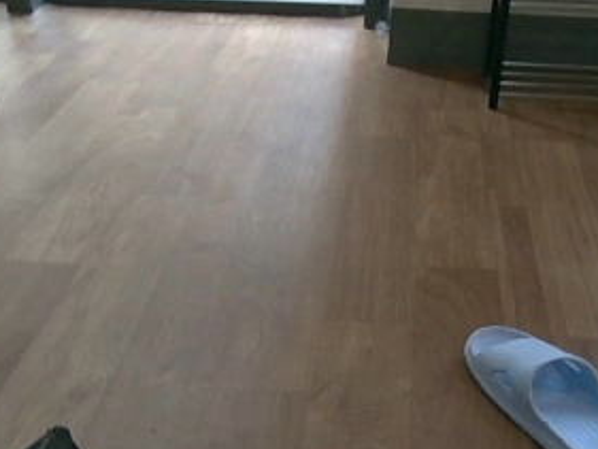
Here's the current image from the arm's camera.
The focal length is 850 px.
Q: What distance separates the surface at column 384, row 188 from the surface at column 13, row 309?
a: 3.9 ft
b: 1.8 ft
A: b
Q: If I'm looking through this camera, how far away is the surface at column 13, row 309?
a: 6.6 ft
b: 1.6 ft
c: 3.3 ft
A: c
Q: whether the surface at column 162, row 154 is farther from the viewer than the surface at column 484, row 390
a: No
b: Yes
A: b
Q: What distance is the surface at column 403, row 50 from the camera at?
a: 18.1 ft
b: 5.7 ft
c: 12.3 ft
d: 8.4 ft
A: b
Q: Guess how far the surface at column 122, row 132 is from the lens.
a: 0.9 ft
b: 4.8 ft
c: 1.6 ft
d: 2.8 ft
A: b
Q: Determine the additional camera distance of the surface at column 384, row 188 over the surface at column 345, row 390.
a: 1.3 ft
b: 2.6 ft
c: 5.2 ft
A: a
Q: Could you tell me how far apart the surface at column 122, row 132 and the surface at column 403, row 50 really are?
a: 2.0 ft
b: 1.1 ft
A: a
